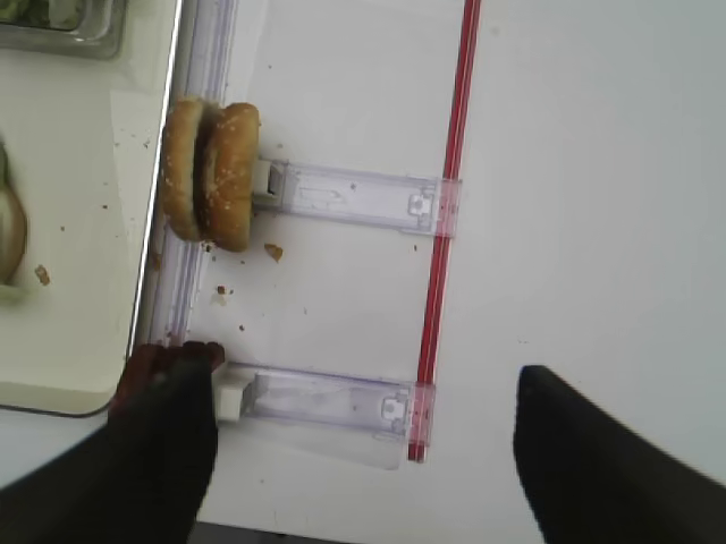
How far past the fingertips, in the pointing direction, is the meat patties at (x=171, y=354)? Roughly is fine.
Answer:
approximately 178 mm
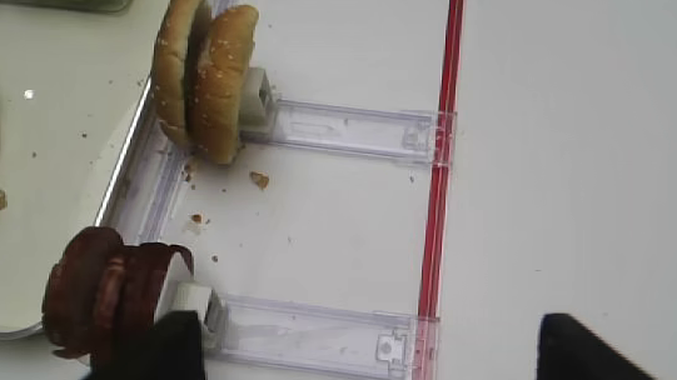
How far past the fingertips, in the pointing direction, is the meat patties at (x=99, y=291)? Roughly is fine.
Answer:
approximately 141 mm
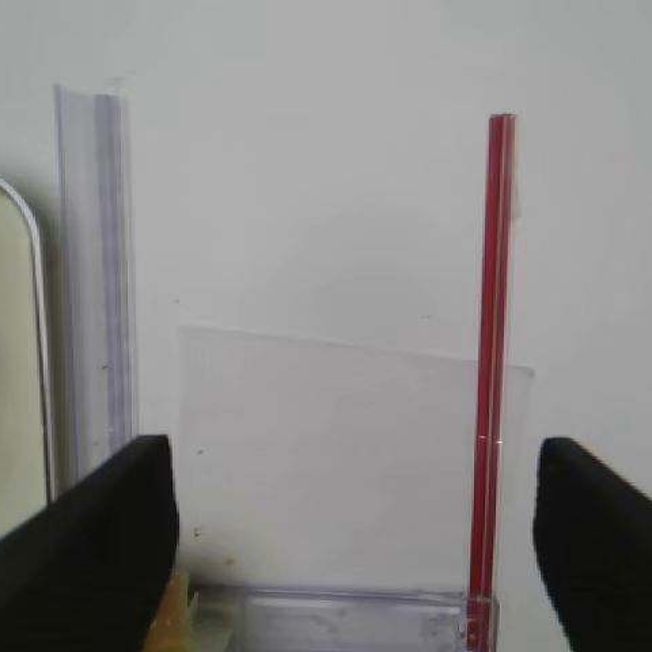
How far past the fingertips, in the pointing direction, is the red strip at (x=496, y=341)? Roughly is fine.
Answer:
approximately 165 mm
